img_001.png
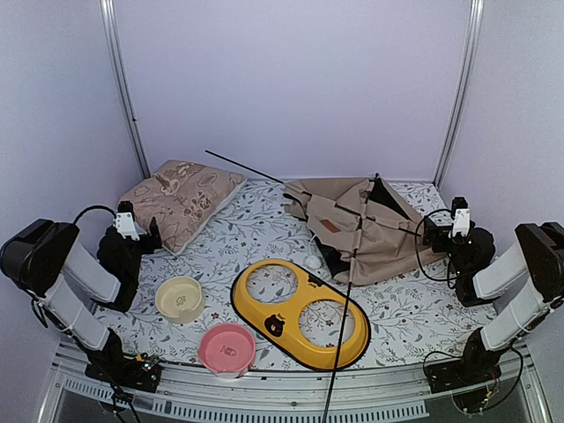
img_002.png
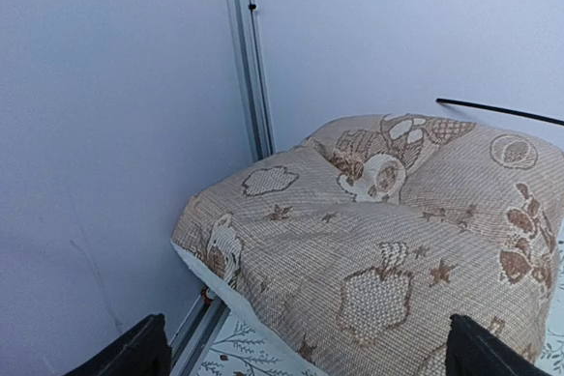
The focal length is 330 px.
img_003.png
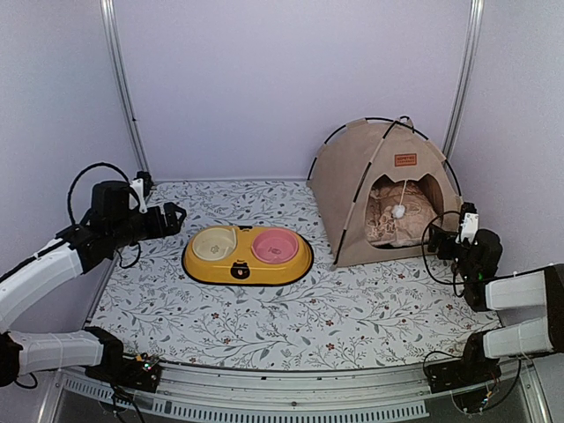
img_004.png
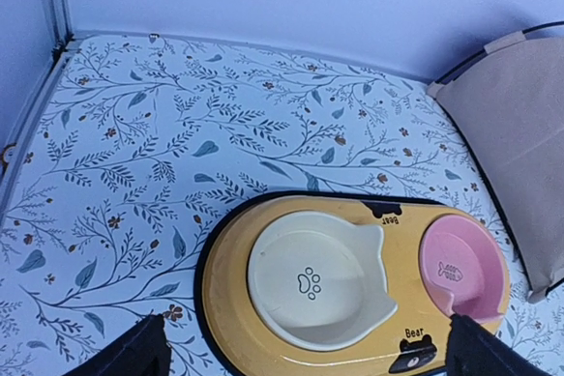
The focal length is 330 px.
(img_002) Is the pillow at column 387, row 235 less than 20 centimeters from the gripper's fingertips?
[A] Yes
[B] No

[A]

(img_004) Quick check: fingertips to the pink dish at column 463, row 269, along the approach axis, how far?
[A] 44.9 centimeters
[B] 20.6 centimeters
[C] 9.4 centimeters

[B]

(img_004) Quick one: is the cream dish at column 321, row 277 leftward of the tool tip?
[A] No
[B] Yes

[A]

